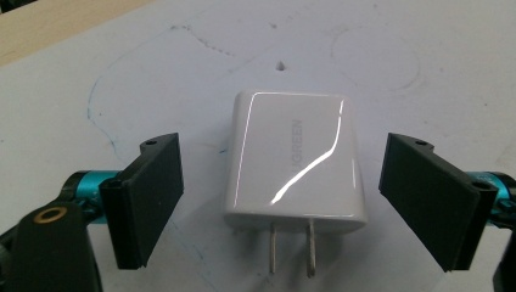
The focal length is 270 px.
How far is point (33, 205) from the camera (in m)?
0.106
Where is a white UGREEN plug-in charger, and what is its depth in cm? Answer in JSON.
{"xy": [295, 190], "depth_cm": 8.6}
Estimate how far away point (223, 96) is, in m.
0.133
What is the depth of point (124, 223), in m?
0.064
